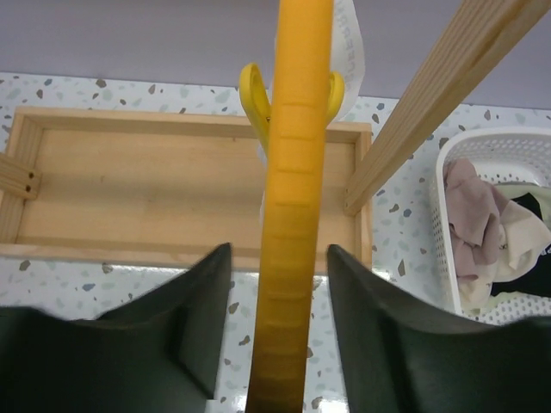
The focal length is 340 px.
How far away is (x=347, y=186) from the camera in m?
0.534

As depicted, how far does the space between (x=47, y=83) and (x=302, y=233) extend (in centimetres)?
70.3

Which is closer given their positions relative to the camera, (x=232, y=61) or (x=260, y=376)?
(x=260, y=376)

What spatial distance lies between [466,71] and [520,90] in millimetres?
480

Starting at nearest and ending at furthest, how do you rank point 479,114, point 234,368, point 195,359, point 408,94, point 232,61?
point 195,359 < point 408,94 < point 234,368 < point 232,61 < point 479,114

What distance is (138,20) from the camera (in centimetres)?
47.0

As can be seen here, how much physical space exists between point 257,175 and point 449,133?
34.6cm

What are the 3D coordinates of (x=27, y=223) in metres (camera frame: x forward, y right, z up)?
(0.539, -0.411, -0.019)

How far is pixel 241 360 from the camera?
1.644 feet

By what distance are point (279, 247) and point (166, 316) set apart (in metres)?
0.047

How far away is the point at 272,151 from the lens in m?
0.109

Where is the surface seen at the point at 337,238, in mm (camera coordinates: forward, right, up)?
(541, 87, -43)

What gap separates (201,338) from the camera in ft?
0.304

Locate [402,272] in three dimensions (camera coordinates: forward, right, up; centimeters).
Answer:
(53.5, 19.0, -9.6)

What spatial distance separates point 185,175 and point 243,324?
257 millimetres

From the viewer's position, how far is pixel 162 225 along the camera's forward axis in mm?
542

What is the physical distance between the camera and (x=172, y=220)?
544 millimetres

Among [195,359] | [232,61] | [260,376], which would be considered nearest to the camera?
[195,359]

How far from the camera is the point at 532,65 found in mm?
501

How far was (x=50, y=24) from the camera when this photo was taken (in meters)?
0.492

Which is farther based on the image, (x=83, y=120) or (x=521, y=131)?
(x=83, y=120)

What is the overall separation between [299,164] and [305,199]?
0.011 m

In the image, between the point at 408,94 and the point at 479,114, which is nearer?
the point at 408,94
